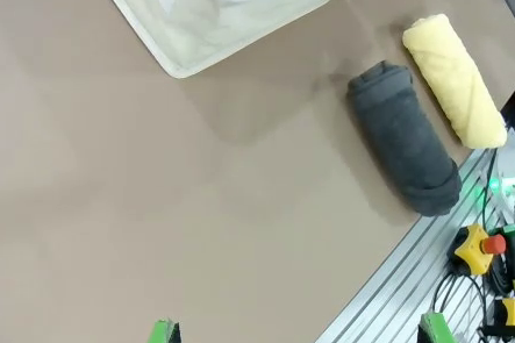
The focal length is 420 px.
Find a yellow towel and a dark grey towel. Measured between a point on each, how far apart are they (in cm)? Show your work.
Yellow towel: pixel (448, 68), depth ≈ 57.6 cm
Dark grey towel: pixel (408, 149), depth ≈ 49.5 cm
Gap across the image ≈ 16.6 cm
Depth gap = 57.6 - 49.5 = 8.1 cm
Distance = sqrt(gap across the image^2 + depth gap^2) = sqrt(16.6^2 + 8.1^2) = 18.5 cm
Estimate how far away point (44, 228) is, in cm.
32.6
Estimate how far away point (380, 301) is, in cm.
70.2
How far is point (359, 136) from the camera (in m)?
0.530
